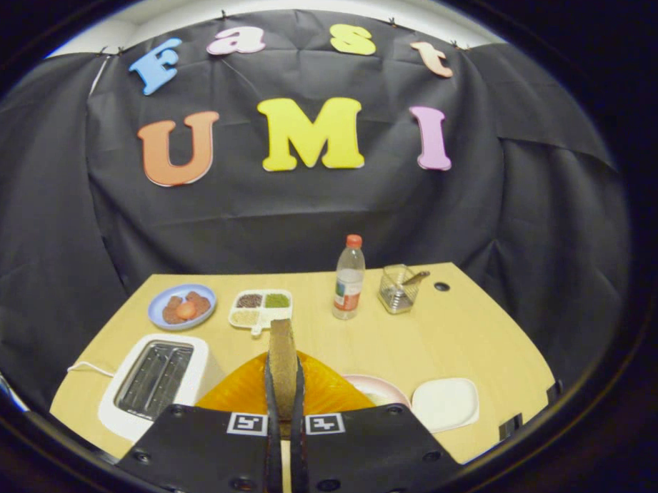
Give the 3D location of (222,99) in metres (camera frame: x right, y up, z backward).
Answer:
(-0.350, 0.622, -0.595)

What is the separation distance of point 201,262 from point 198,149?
0.496m

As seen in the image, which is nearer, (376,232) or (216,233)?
(216,233)

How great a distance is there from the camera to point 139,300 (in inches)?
20.55

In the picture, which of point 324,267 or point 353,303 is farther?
point 324,267

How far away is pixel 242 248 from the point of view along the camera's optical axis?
802 mm

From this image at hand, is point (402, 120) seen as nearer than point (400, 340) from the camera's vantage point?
No

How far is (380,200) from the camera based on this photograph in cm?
82.7

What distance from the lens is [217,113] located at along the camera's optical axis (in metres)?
0.614

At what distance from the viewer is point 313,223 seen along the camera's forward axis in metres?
0.816

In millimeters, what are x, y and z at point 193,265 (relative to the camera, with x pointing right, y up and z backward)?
(-526, -85, -786)

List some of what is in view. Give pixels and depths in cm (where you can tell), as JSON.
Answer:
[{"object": "small wire basket", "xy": [399, 287]}, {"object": "wooden table", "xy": [471, 332], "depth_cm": 44.7}, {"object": "pale pink plate", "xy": [381, 389], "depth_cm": 31.1}, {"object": "white cord", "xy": [88, 367]}, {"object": "orange plate", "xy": [328, 389]}, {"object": "red cap", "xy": [354, 241], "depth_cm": 46.8}]

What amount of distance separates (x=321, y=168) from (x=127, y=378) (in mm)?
825

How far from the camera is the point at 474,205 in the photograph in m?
0.864

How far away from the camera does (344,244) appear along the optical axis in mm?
865

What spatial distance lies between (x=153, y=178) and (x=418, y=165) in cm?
100.9

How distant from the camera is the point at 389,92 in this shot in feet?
2.189

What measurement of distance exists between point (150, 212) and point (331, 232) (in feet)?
2.314
